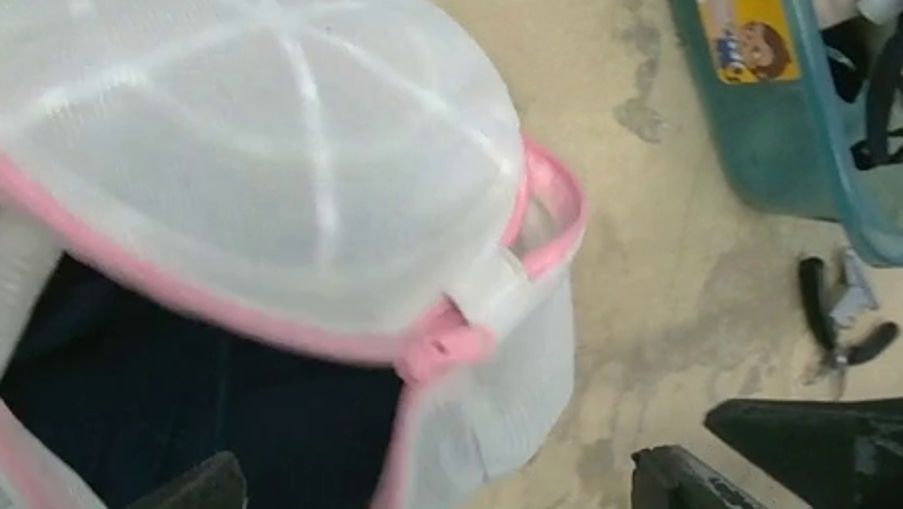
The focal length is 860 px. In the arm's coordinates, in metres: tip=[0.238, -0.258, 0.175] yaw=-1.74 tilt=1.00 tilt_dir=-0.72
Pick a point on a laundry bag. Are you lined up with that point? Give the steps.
Laundry bag: at (217, 121)
Where the gripper would land, going straight down: (142, 379)
Error right in the picture ≈ -0.014 m, after correcting for the viewing angle (in raw pixels, the point is right of the landing spot)
Error up in the picture ≈ 0.067 m
Picture right, in the arm's axes = (cos(yaw), sin(yaw)) = (cos(-1.74), sin(-1.74)) = (-0.168, -0.986)
Picture up, in the arm's axes = (-sin(yaw), cos(yaw)) = (0.986, -0.168)
Move = error right · picture right + error up · picture up = -0.014 · (-0.168, -0.986) + 0.067 · (0.986, -0.168) = (0.068, 0.003) m
New position = tip + move = (0.238, -0.258) + (0.068, 0.003) = (0.306, -0.255) m
Length of the move = √(0.068² + 0.003²) = 0.068 m
Lined up (within 0.02 m)? 0.068 ≥ 0.02, so no
